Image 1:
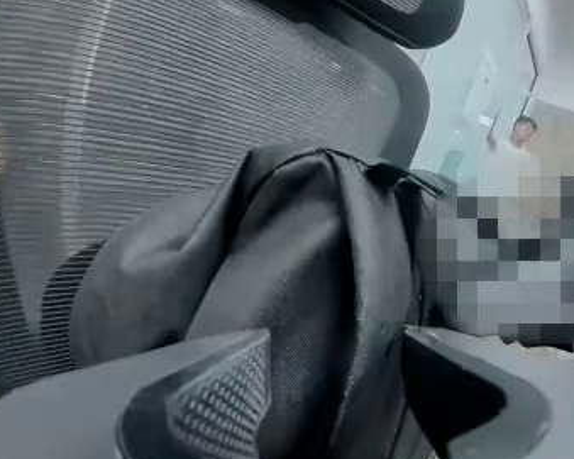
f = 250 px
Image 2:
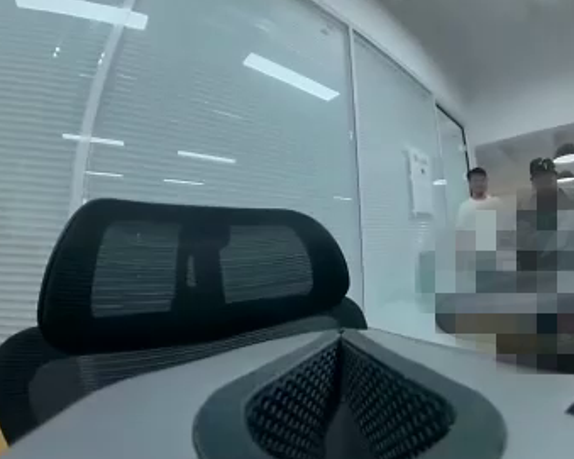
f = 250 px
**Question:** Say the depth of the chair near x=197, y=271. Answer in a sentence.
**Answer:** Its depth is about 315 millimeters.

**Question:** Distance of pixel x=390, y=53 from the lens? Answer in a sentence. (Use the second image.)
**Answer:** I'd estimate 1402 millimeters.

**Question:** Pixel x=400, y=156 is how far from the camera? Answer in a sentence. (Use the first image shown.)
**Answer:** The depth is 333 millimeters.

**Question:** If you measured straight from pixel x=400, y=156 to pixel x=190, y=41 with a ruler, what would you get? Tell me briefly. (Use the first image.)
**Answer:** 295 millimeters or so.

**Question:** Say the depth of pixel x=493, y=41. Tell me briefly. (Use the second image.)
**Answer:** About 1780 millimeters from the camera.

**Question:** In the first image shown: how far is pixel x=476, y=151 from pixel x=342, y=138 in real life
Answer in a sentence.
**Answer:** It's about 1825 millimeters.

